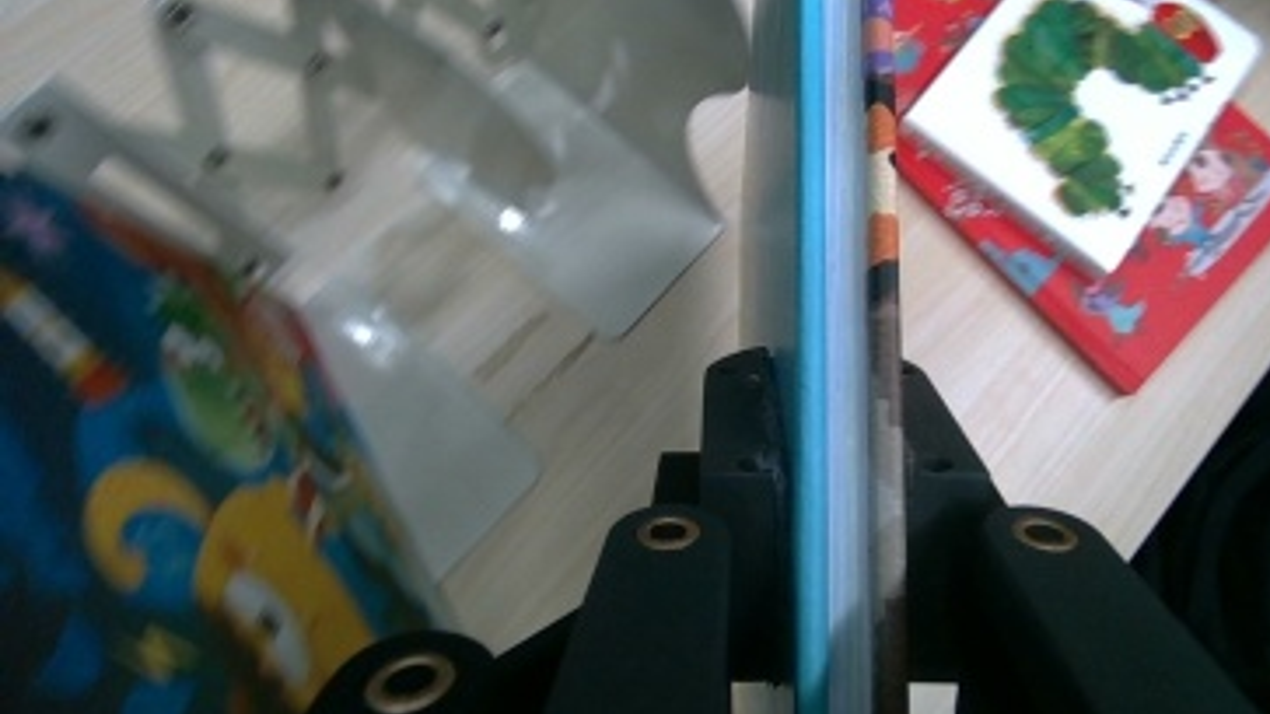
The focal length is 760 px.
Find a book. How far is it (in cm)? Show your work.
Location: (1068, 106)
Edges: (992, 14), (1182, 163)
Size in pixels = sqrt((1182 - 992)**2 + (163 - 14)**2) = 241 px
Physical size ~ 12.6 cm
Distance = focal length * physical size / size in pixels = 760 * 12.6 / 241 = 39.7 cm
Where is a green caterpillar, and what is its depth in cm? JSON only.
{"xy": [1068, 40], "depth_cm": 40.2}
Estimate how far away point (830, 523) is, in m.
0.07
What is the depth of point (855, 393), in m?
0.08
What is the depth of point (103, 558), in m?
0.17
